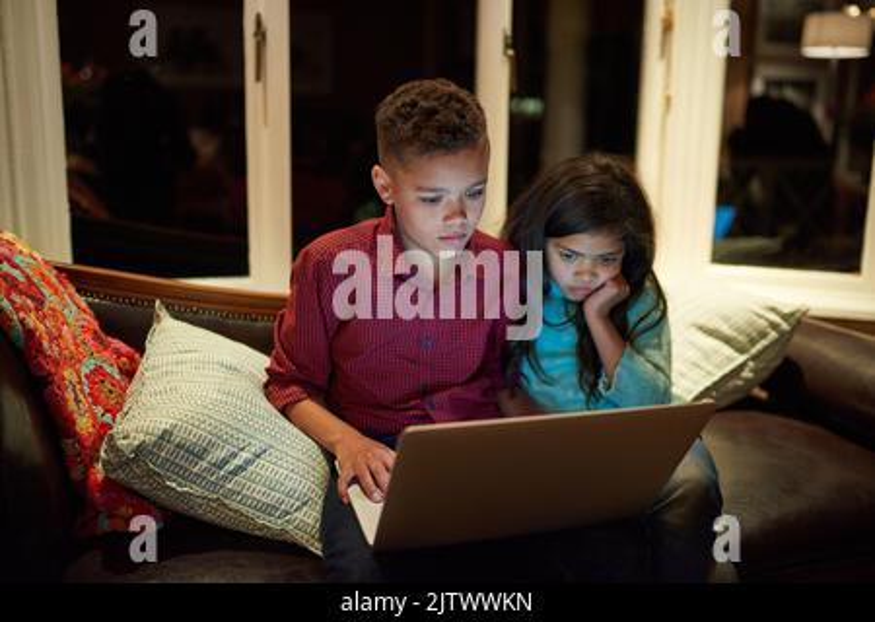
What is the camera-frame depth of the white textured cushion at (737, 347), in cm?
197.4
